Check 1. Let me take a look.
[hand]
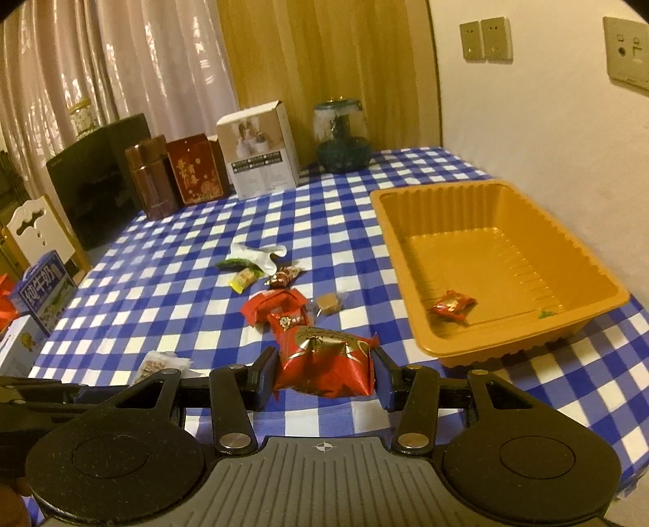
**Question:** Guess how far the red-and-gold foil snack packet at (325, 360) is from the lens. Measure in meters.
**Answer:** Depth: 0.130 meters.

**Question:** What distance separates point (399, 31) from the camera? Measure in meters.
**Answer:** About 0.537 meters.

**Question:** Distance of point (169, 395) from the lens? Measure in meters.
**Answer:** About 0.071 meters from the camera.

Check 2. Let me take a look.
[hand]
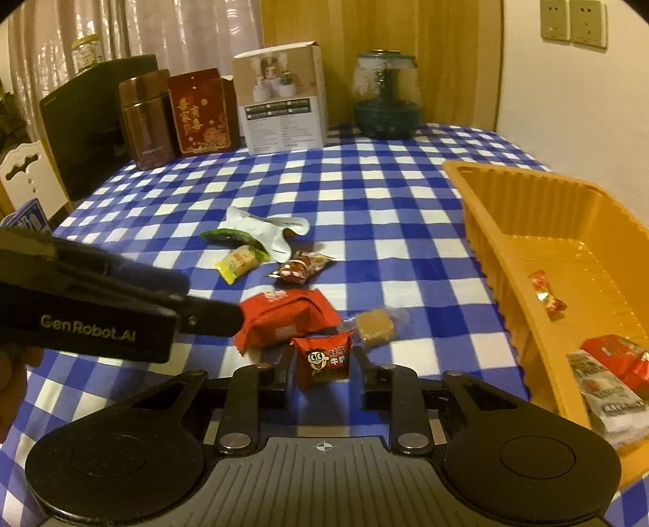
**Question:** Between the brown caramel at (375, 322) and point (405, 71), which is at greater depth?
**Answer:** Point (405, 71) is further.

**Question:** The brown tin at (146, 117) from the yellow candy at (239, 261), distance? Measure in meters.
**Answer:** That's roughly 0.436 meters.

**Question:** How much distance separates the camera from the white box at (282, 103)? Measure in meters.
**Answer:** Around 0.426 meters.

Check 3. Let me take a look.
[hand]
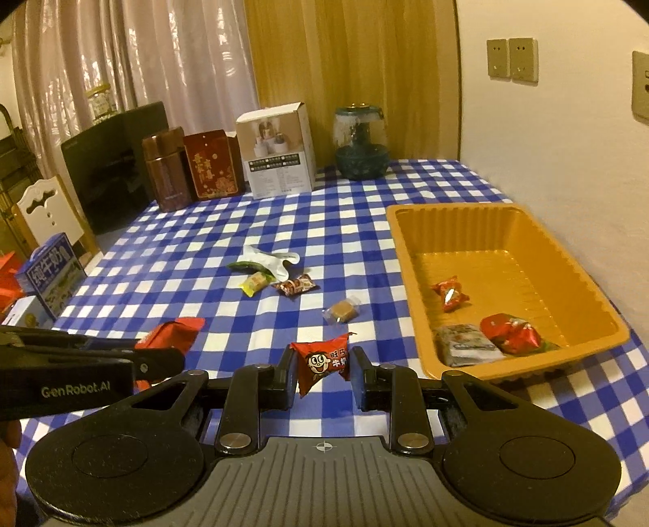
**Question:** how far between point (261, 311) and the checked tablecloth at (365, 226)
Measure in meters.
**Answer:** I'd say 0.230 meters.

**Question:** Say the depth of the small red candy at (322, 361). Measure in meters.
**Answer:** Roughly 0.137 meters.

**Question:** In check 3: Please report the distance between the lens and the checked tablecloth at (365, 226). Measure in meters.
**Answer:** That's 0.490 meters.

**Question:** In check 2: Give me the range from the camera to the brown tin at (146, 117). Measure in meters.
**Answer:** Around 0.442 meters.

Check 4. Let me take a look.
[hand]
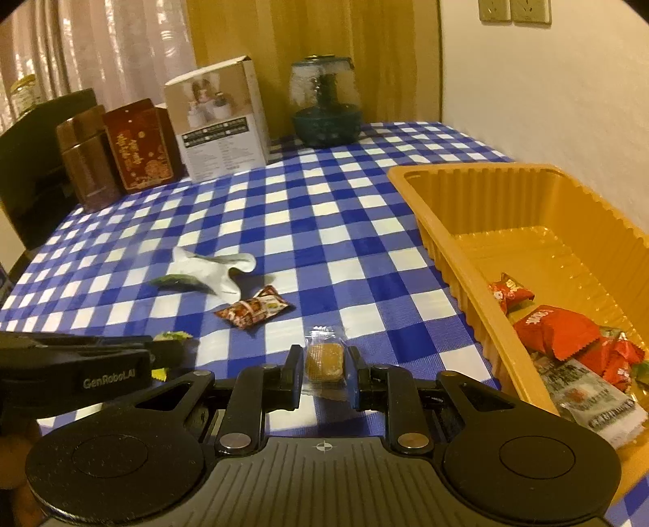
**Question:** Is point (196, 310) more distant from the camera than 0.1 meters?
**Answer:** yes

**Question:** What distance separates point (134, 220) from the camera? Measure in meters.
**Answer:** 0.392 meters, roughly.

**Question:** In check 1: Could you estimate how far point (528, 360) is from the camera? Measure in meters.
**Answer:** Point (528, 360) sits about 0.221 meters away.

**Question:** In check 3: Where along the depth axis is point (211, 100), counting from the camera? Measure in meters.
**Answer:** It's 1.321 meters away.

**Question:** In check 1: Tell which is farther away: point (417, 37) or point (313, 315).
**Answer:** Point (417, 37) is the farther one.

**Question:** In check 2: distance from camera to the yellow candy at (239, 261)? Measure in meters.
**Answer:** The depth is 0.251 meters.

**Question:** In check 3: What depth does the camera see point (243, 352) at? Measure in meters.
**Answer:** I'd say 0.314 meters.

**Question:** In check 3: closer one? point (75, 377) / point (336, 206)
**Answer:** point (75, 377)

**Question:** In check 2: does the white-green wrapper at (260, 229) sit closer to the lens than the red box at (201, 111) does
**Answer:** yes

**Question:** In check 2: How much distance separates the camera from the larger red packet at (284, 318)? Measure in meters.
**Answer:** Looks like 0.183 meters.

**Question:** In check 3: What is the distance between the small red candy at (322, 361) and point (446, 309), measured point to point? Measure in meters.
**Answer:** I get 0.225 meters.

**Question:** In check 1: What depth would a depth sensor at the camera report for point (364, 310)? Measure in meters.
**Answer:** Somewhere near 0.316 meters.

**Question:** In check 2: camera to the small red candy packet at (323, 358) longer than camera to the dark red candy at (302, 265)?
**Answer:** no

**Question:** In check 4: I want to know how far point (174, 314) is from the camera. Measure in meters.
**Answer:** Around 0.238 meters.

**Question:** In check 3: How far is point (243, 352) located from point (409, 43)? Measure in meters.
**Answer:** approx 0.744 meters

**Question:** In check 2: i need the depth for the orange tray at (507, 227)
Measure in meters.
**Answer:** About 0.260 meters from the camera.

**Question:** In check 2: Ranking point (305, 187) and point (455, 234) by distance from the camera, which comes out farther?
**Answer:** It's point (305, 187).

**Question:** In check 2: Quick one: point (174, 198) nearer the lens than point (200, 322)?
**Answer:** no

